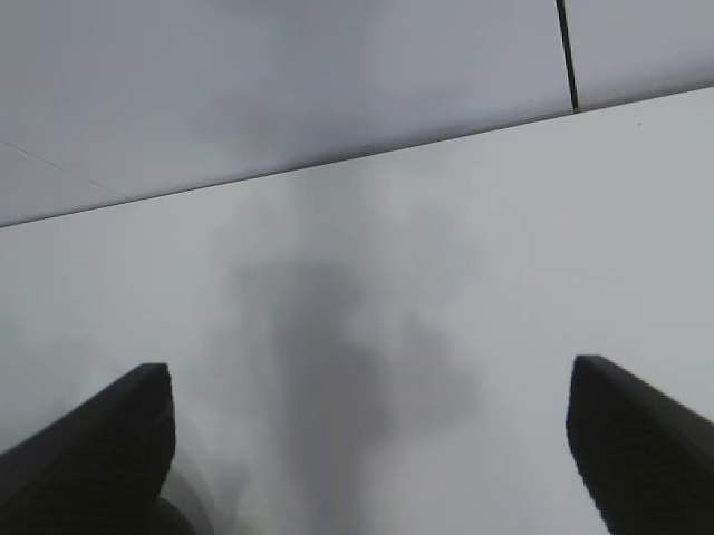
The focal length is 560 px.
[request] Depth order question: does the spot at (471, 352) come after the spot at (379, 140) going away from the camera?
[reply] no
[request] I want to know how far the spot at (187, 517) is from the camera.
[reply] The distance from the camera to the spot at (187, 517) is 15.8 inches.
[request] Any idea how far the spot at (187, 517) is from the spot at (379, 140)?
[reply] The distance from the spot at (187, 517) to the spot at (379, 140) is 12.7 inches.
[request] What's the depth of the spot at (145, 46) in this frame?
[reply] The picture puts the spot at (145, 46) at a depth of 13.7 inches.
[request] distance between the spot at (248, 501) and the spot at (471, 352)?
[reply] The spot at (248, 501) and the spot at (471, 352) sit about 7.3 inches from each other.
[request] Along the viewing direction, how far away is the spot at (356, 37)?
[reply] The picture puts the spot at (356, 37) at a depth of 13.9 inches.
